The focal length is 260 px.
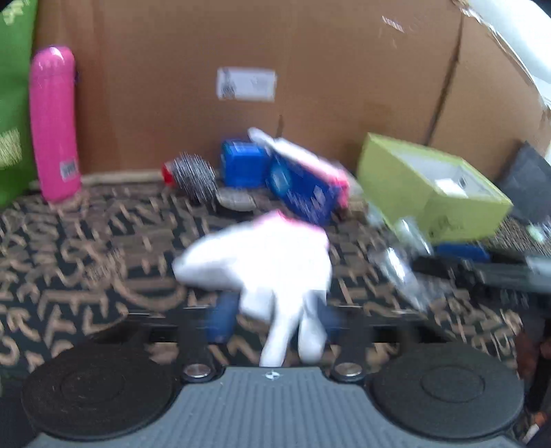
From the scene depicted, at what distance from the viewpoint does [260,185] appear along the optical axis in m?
0.36

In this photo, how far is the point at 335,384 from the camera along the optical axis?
0.06m

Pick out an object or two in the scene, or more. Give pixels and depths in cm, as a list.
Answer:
- pink cuff [305, 226]: 28.1 cm

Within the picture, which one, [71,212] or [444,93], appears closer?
[71,212]

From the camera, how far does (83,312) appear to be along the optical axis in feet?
0.51

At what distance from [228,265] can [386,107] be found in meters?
0.40

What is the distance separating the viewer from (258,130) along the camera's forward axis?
14.32 inches

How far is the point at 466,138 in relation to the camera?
18.42 inches

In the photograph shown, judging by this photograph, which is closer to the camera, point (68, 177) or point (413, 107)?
point (68, 177)

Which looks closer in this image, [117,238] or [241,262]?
[241,262]

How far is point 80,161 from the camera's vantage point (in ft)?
0.99

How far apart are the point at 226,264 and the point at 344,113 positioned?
0.33 metres

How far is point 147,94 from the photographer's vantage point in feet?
0.92

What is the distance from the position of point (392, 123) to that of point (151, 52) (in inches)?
16.59

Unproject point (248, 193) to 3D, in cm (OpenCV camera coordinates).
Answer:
(-3.2, -5.2, 33.8)

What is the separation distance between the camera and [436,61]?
0.34 meters

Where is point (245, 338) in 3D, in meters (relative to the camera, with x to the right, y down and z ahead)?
(-0.019, 0.078, 0.175)

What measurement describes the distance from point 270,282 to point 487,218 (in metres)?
0.40
